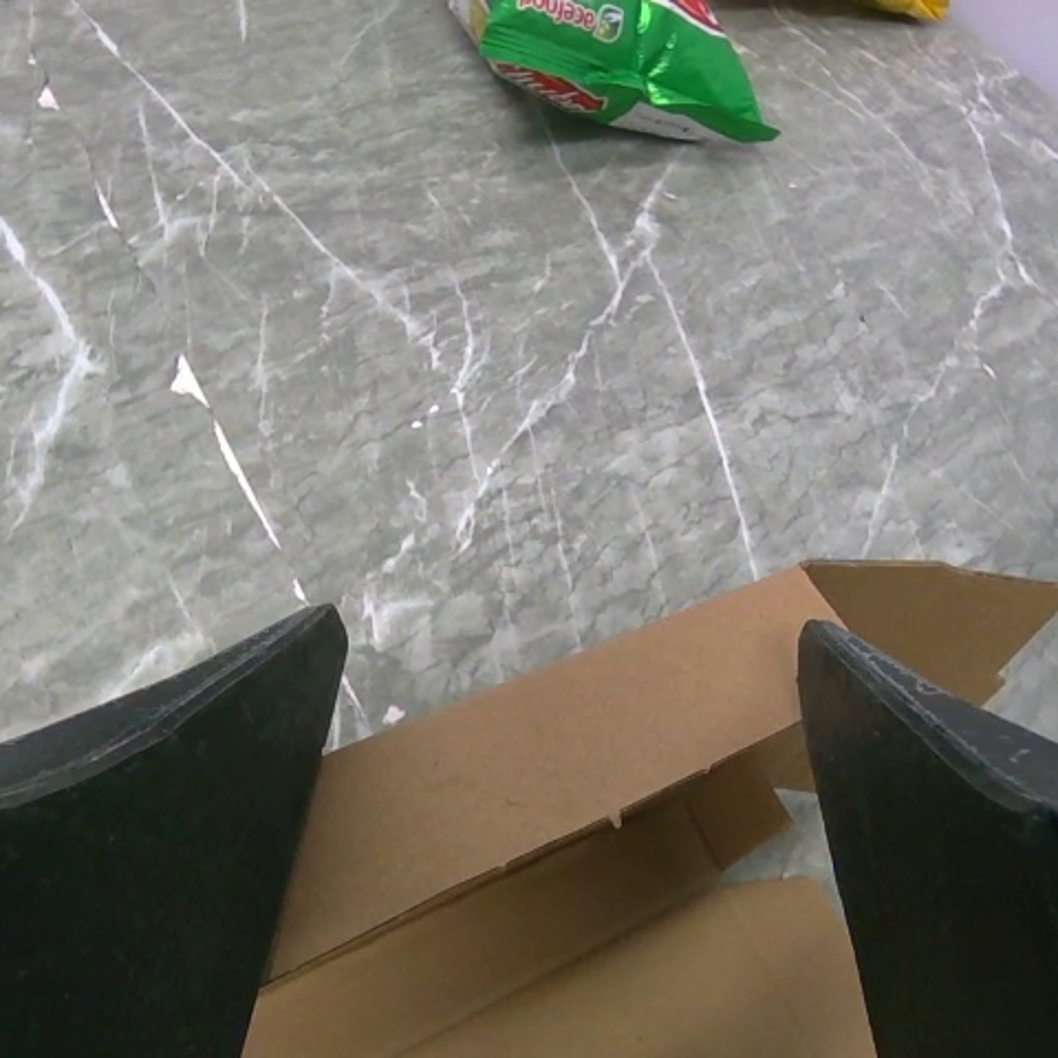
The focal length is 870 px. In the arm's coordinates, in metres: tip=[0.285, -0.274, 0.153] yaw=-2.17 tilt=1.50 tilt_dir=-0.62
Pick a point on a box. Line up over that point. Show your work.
Box: at (519, 854)
Going straight down, the gripper lands at: (557, 663)
Error right in the image: about -0.005 m
Error up in the image: about -0.034 m
Image right, in the arm's axes = (cos(yaw), sin(yaw)) = (cos(-2.17), sin(-2.17)) = (-0.564, -0.826)
Image up, in the arm's axes = (-sin(yaw), cos(yaw)) = (0.826, -0.564)
Move = error right * image right + error up * image up = -0.005 * (-0.564, -0.826) + (-0.034) * (0.826, -0.564) = (-0.025, 0.023) m
New position = tip + move = (0.285, -0.274) + (-0.025, 0.023) = (0.260, -0.251) m
Length of the move = sqrt((-0.025)^2 + 0.023^2) = 0.034 m
Lined up to begin with (within 0.02 m)? 0.034 >= 0.02, so no
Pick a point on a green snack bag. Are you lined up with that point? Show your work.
Green snack bag: at (655, 67)
Going straight down, the gripper lands at: (557, 663)
Error right in the image: about 0.045 m
Error up in the image: about 0.366 m
Image right, in the arm's axes = (cos(yaw), sin(yaw)) = (cos(-2.17), sin(-2.17)) = (-0.564, -0.826)
Image up, in the arm's axes = (-sin(yaw), cos(yaw)) = (0.826, -0.564)
Move = error right * image right + error up * image up = 0.045 * (-0.564, -0.826) + 0.366 * (0.826, -0.564) = (0.277, -0.244) m
New position = tip + move = (0.285, -0.274) + (0.277, -0.244) = (0.562, -0.518) m
Length of the move = sqrt(0.277^2 + (-0.244)^2) = 0.369 m
Lined up (within 0.02 m)? 0.369 >= 0.02, so no
